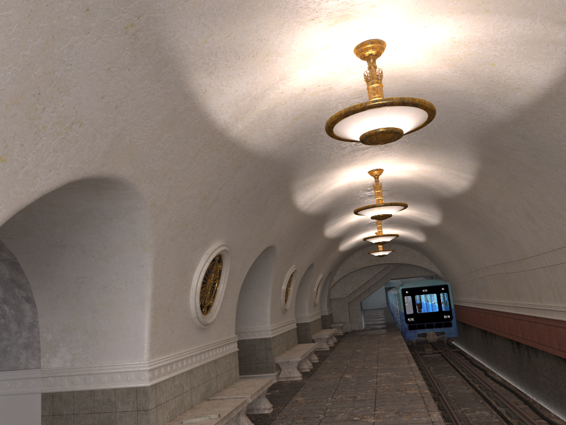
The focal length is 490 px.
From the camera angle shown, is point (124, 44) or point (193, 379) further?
point (193, 379)

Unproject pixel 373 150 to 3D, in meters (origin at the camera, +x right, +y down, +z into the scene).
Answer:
(1.48, -1.01, 8.01)

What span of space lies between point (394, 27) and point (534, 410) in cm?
936

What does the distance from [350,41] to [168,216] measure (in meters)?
2.54

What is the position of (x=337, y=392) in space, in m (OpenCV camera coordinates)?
(1.01, 3.31, 9.03)

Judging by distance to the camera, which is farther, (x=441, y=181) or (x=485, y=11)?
(x=441, y=181)

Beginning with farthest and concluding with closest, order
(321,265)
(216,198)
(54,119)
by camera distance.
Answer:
(321,265), (216,198), (54,119)

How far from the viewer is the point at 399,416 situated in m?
6.90

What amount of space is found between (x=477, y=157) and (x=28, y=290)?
6394 mm

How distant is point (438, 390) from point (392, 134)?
1010cm

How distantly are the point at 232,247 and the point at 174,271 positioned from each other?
185cm

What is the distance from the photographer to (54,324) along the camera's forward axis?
552cm

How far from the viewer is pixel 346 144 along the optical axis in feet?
24.2

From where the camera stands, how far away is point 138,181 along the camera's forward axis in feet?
14.3

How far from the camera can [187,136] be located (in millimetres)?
4583

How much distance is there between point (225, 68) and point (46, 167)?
1.66 m

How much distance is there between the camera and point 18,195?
315cm

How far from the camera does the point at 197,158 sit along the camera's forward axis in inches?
198

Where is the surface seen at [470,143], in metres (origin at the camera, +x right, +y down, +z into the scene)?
(2.69, -0.99, 7.05)

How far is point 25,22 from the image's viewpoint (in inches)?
101

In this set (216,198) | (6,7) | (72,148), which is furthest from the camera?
(216,198)

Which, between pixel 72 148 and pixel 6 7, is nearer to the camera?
pixel 6 7

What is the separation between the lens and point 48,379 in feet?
17.9
